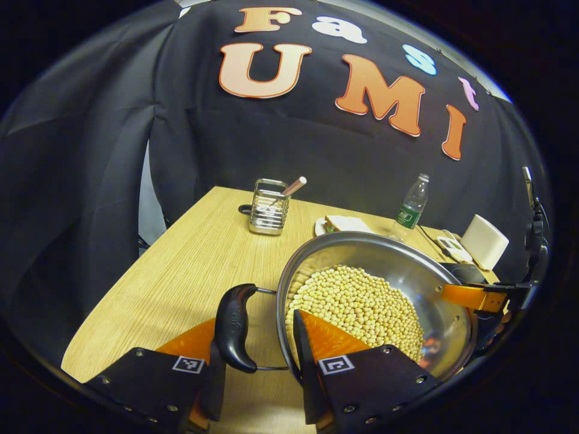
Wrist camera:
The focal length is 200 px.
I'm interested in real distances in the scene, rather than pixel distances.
The segment joining point <316, 115> and point <320, 270> has a length of 581 mm.
The camera is separated from point <260, 96> by 538 mm.
From point <294, 216> to point <128, 179> it is 598 mm.
In camera coordinates, point <294, 216> has a depth of 514 mm.
The range from the camera to point <320, 270> is 218 mm.
Measured from the camera, point <119, 238> is 500 mm away.
Weighing point <406, 246> against point <316, 115> for camera distance, the nearer is point <406, 246>.
